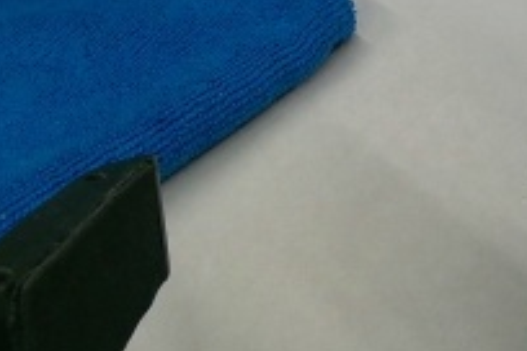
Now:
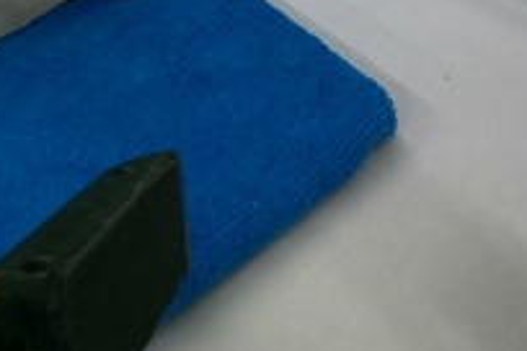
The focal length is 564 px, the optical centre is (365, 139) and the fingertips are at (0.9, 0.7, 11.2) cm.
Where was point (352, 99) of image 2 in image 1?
[316, 0]
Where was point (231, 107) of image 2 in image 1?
[197, 7]
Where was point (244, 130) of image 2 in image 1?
[210, 29]
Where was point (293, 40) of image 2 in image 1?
out of view
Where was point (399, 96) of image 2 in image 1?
out of view
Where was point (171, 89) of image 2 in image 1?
out of view
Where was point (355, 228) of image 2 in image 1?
[316, 120]
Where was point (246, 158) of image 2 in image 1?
[212, 53]
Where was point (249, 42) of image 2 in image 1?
out of view
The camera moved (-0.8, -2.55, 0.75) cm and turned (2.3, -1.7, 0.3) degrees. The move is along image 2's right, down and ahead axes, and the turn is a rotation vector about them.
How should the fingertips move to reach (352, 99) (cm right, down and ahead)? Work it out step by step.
Match in image 1: (316, 0)
Lens distortion: small
Corrected for the turn = (316, 0) rotated by (-2.3, 1.7, -0.3) degrees = (333, 24)
Shift in y = 24 - 99 = -75 px
Pixels from centre = 24 - 139 = -115 px
Depth = (focal length * move down - pixels from centre * move ahead) / shift = (564 * (-2.55) - (-115) * 0.75) / (-75) = (-1438.2 - (-86.25)) / (-75) = -1351.95 / (-75) = 18.0 cm
Right of the camera = (x - centre x) * depth / focal length = (352 - 365) * 18.0 / 564 = -0.4 cm
Down from the camera = (y - centre y) * depth / focal length = (99 - 139) * 18.0 / 564 = -1.3 cm
Offset = (right, down, depth) - fingertips = (-0.4, -1.3, 18.0) - (0.9, 0.7, 11.2) = (-1.3, -2.0, 6.8) cm
If I closed now, would that point be between the fingertips? no
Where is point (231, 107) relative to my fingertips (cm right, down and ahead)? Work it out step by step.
Match in image 1: (197, 7)
Lens distortion: small
Corrected for the turn = (197, 7) rotated by (-2.3, 1.7, -0.3) degrees = (216, 32)
Shift in y = 32 - 107 = -75 px
Pixels from centre = 32 - 139 = -107 px
Depth = (focal length * move down - pixels from centre * move ahead) / shift = (564 * (-2.55) - (-107) * 0.75) / (-75) = (-1438.2 - (-80.25)) / (-75) = -1357.95 / (-75) = 18.1 cm
Right of the camera = (x - centre x) * depth / focal length = (231 - 365) * 18.1 / 564 = -4.3 cm
Down from the camera = (y - centre y) * depth / focal length = (107 - 139) * 18.1 / 564 = -1.0 cm
Offset = (right, down, depth) - fingertips = (-4.3, -1.0, 18.1) - (0.9, 0.7, 11.2) = (-5.2, -1.7, 6.9) cm
If I closed now, would that point be between the fingertips? no
